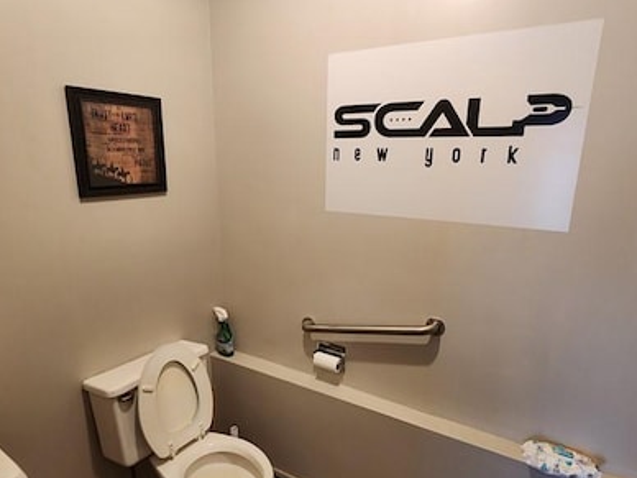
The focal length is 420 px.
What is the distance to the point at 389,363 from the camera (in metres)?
1.69

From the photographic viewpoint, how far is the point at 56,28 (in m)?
1.49

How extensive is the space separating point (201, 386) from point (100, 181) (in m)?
0.94

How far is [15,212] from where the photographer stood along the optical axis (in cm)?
141

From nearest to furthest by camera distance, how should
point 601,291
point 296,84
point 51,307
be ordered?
1. point 601,291
2. point 51,307
3. point 296,84

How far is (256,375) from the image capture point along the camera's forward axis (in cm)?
199

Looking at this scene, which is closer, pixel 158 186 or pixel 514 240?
pixel 514 240

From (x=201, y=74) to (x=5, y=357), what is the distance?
1357 mm

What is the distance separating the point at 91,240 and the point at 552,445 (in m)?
1.81

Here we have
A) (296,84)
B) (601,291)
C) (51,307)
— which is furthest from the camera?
(296,84)

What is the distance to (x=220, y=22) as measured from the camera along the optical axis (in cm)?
196

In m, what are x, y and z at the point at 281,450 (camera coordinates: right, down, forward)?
(-0.18, 1.05, 1.99)

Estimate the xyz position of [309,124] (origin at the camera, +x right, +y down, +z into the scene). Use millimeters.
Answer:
(-32, -445, 1762)

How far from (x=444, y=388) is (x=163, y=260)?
130 centimetres

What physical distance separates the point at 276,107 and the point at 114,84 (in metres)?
0.61

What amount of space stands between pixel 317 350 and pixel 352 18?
1313 mm

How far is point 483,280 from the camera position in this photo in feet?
4.76

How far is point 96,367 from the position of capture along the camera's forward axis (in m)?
1.66

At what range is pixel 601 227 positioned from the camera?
125cm

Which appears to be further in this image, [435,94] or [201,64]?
[201,64]

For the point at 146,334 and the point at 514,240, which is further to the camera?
the point at 146,334

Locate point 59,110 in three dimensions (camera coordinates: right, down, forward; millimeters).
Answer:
(-868, -418, 1511)

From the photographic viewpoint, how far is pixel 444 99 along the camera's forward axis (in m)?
1.47
